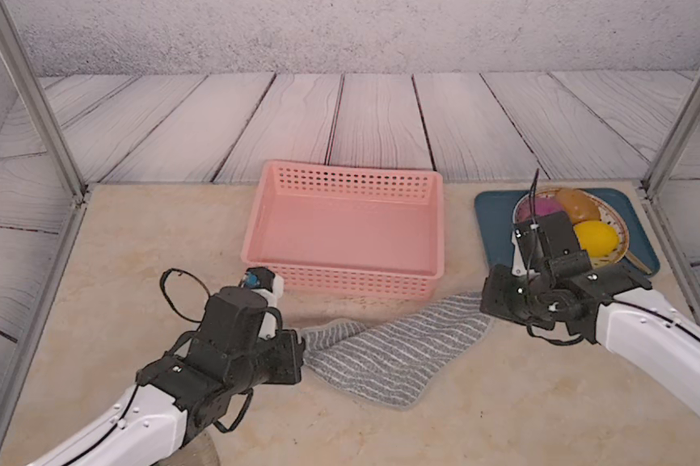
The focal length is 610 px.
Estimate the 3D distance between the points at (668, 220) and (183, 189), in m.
0.988
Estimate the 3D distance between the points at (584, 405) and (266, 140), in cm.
72.8
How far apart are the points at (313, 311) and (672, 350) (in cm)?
60.5
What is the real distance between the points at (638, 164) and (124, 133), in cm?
102.7
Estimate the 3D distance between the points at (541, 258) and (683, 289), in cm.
55.5
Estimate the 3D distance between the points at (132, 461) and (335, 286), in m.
0.558
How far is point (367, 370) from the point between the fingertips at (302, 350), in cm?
9.4
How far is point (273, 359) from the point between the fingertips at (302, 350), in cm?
11.3
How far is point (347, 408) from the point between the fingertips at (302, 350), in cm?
14.5
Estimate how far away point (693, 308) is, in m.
1.064
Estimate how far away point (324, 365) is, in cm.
83.8
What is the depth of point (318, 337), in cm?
86.7
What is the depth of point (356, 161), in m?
1.232
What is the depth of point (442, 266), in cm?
100.3
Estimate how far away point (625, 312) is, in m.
0.578
